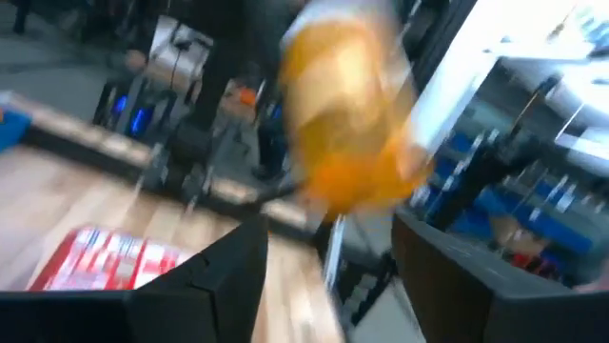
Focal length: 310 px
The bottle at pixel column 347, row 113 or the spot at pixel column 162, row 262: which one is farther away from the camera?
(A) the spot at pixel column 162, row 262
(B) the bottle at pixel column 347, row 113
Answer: (A)
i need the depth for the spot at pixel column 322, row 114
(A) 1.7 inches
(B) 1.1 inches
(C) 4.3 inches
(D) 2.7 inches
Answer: (C)
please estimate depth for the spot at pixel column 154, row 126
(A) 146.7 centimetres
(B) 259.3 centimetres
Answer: (B)
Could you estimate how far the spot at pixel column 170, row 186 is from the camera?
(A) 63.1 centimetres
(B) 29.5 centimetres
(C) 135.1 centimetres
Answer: (A)
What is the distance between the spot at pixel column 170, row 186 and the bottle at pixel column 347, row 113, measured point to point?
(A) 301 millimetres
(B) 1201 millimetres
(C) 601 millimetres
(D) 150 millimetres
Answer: (C)
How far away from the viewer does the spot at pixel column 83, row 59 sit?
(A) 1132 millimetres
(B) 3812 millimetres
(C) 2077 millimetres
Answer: (B)
